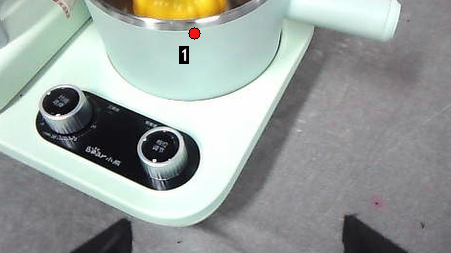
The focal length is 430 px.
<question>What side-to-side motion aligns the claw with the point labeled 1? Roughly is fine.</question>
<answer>Left by 3 cm.</answer>
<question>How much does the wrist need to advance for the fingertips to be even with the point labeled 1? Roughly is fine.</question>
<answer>Approximately 18 cm.</answer>
